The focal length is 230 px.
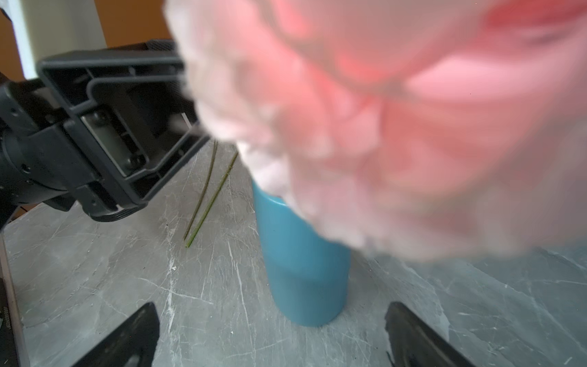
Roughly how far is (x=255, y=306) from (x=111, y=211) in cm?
24.7

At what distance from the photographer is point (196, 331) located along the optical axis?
293mm

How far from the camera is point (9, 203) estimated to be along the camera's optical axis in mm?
138

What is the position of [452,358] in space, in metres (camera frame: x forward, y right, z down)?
(0.068, 0.043, 0.045)

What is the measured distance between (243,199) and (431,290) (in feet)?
1.024

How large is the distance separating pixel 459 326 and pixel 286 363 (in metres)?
0.202

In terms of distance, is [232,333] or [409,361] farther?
[232,333]

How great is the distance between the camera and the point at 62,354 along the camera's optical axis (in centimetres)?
28.4

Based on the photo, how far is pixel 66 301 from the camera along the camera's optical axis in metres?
0.328

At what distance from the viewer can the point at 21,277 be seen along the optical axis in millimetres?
360

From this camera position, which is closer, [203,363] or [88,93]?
[88,93]

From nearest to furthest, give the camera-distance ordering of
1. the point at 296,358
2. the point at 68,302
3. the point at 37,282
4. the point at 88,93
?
1. the point at 88,93
2. the point at 296,358
3. the point at 68,302
4. the point at 37,282

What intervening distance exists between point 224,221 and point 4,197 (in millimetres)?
281

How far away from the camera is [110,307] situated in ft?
1.046

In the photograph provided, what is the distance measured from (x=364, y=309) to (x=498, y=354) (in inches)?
5.21

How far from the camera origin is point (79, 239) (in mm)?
402

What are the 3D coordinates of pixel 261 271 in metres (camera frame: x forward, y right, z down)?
(0.340, -0.049, 0.122)

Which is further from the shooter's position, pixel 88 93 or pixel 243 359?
pixel 243 359

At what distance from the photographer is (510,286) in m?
0.310

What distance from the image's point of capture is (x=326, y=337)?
0.283m

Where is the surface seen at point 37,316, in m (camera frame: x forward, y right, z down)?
(0.317, -0.392, 0.191)

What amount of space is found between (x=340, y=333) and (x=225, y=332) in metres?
0.144

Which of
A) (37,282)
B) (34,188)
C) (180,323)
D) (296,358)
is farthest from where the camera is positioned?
(37,282)
